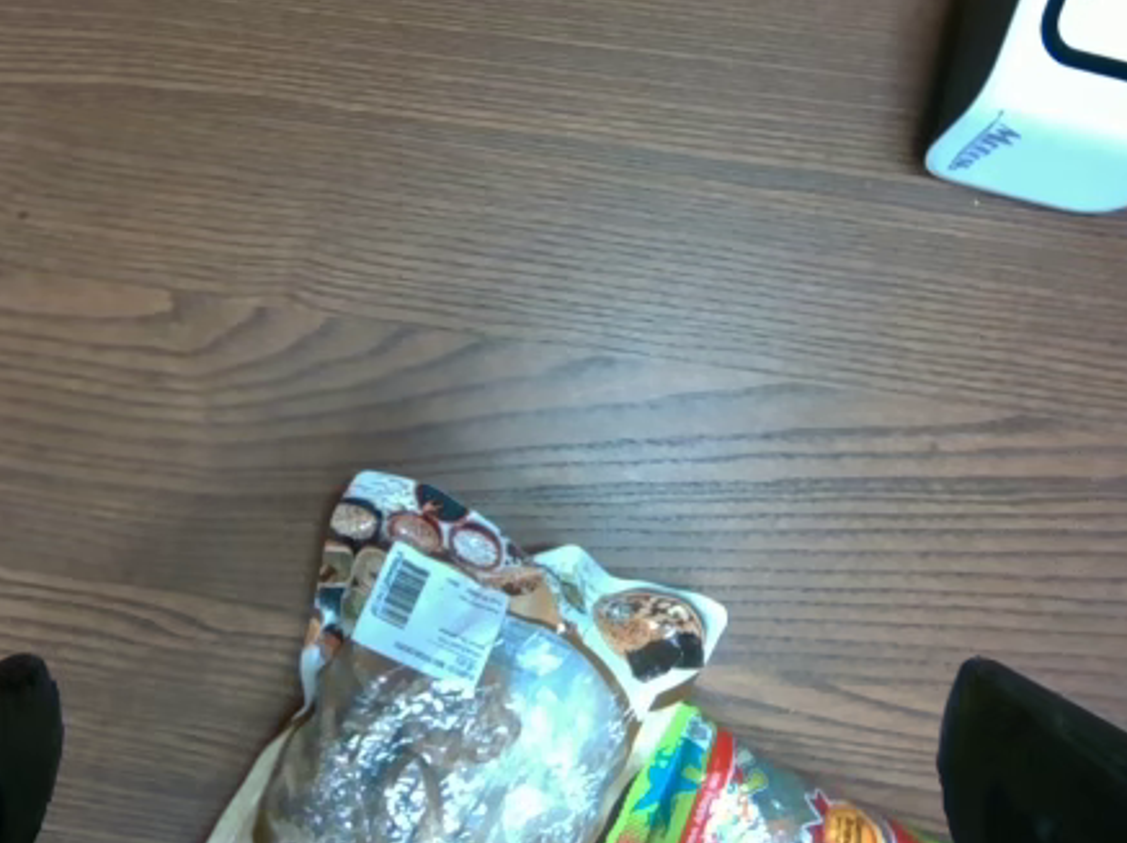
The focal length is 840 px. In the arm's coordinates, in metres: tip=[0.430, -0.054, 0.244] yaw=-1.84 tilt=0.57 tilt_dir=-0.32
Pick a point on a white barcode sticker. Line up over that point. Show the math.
White barcode sticker: at (437, 607)
Where the gripper would land: (468, 564)
Gap right in the image ~ -0.012 m
Gap up in the image ~ -0.016 m
Image right, in the arm's axes = (cos(yaw), sin(yaw)) = (cos(-1.84), sin(-1.84)) = (-0.266, -0.964)
Image up, in the arm's axes = (-sin(yaw), cos(yaw)) = (0.964, -0.266)
Move = gap right * image right + gap up * image up = -0.012 * (-0.266, -0.964) + (-0.016) * (0.964, -0.266) = (-0.012, 0.016) m
New position = tip + move = (0.430, -0.054) + (-0.012, 0.016) = (0.418, -0.038) m
Length of the move = sqrt((-0.012)**2 + 0.016**2) = 0.02000 m
Lined up to begin with (within 0.02 m)? 0.02000 >= 0.02, so no
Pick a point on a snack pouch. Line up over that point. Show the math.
Snack pouch: at (511, 733)
Where the gripper would land: (468, 564)
Gap right in the image ~ 0.016 m
Gap up in the image ~ -0.060 m
Image right, in the arm's axes = (cos(yaw), sin(yaw)) = (cos(-1.84), sin(-1.84)) = (-0.266, -0.964)
Image up, in the arm's axes = (-sin(yaw), cos(yaw)) = (0.964, -0.266)
Move = gap right * image right + gap up * image up = 0.016 * (-0.266, -0.964) + (-0.060) * (0.964, -0.266) = (-0.062, 0.001) m
New position = tip + move = (0.430, -0.054) + (-0.062, 0.001) = (0.368, -0.053) m
Length of the move = sqrt((-0.062)**2 + 0.001**2) = 0.062 m
Lined up to begin with (within 0.02 m)? 0.062 >= 0.02, so no
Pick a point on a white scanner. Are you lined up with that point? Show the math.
White scanner: at (1105, 73)
Where the gripper would land: (468, 564)
Gap right in the image ~ 0.225 m
Gap up in the image ~ 0.177 m
Image right, in the arm's axes = (cos(yaw), sin(yaw)) = (cos(-1.84), sin(-1.84)) = (-0.266, -0.964)
Image up, in the arm's axes = (-sin(yaw), cos(yaw)) = (0.964, -0.266)
Move = gap right * image right + gap up * image up = 0.225 * (-0.266, -0.964) + 0.177 * (0.964, -0.266) = (0.111, -0.264) m
New position = tip + move = (0.430, -0.054) + (0.111, -0.264) = (0.541, -0.318) m
Length of the move = sqrt(0.111**2 + (-0.264)**2) = 0.286 m
Lined up (within 0.02 m)? 0.286 >= 0.02, so no
